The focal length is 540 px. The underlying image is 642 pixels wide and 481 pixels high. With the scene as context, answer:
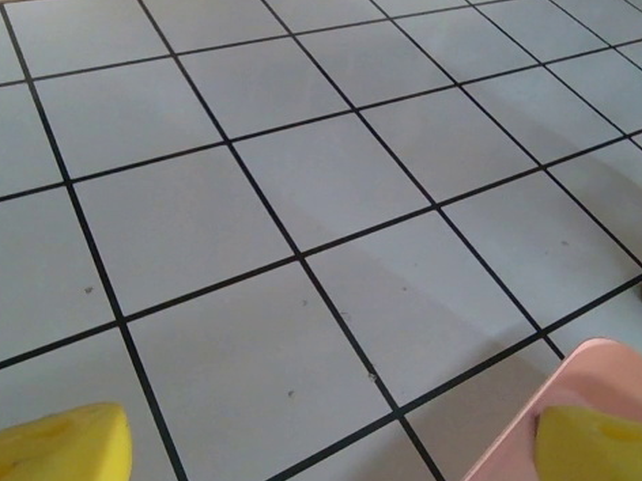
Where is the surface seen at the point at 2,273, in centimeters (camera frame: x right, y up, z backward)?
(-16.0, -1.7, -26.9)

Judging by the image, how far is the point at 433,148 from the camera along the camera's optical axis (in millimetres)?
379

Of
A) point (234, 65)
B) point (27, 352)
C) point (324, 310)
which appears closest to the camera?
point (27, 352)

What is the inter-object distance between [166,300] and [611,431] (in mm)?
230

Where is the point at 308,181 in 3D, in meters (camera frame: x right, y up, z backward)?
(-0.008, 0.037, -0.341)

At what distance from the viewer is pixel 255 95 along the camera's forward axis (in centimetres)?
38.4

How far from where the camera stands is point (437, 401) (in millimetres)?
263

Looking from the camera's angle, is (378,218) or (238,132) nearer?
(378,218)

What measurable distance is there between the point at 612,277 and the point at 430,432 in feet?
0.541

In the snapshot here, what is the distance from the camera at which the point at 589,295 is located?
31.9 centimetres

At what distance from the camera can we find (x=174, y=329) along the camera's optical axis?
266 mm

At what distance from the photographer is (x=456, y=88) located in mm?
429

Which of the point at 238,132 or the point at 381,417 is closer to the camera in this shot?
the point at 381,417

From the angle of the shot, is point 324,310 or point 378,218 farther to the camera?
point 378,218

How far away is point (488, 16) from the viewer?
1.680ft

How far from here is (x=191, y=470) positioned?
8.94 inches

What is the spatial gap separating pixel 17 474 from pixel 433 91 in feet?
1.324

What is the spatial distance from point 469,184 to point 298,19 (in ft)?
0.700

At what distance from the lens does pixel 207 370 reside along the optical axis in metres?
0.255

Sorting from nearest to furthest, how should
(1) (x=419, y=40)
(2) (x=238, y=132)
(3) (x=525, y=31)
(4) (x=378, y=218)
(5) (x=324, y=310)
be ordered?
(5) (x=324, y=310) < (4) (x=378, y=218) < (2) (x=238, y=132) < (1) (x=419, y=40) < (3) (x=525, y=31)

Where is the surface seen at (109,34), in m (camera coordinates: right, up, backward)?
(-0.159, 0.155, -0.402)

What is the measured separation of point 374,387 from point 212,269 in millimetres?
105

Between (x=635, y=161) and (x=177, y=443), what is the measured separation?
1.250ft
